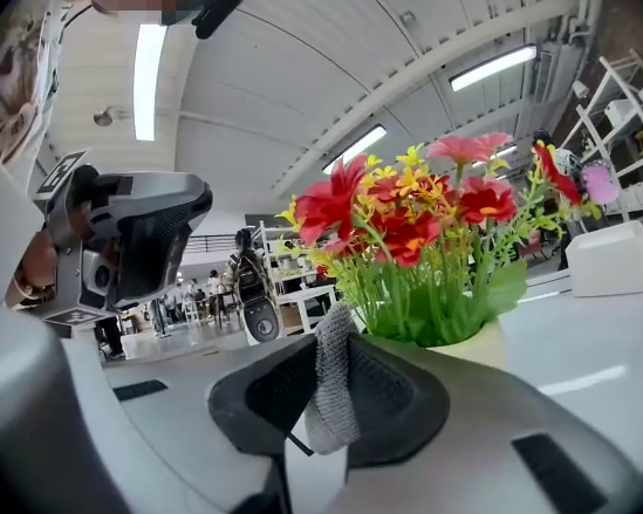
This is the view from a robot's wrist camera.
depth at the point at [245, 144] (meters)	2.22
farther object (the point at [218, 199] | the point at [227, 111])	point at [218, 199]
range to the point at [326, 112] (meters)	1.96
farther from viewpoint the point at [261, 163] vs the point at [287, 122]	point at [261, 163]
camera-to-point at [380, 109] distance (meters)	1.99
